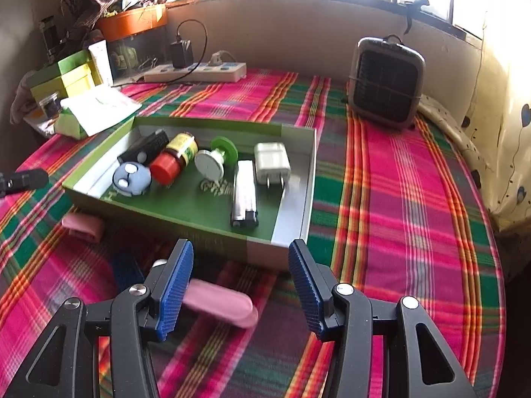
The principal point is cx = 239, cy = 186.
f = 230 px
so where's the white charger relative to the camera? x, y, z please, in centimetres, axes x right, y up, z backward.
(3.2, 2.1, -21.7)
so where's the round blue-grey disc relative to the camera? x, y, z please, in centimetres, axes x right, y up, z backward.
(-11.0, 0.8, -21.9)
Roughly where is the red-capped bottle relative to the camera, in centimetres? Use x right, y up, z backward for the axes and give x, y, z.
(-6.4, 2.8, -22.6)
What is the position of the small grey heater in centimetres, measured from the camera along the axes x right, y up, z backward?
(21.8, 14.5, -27.1)
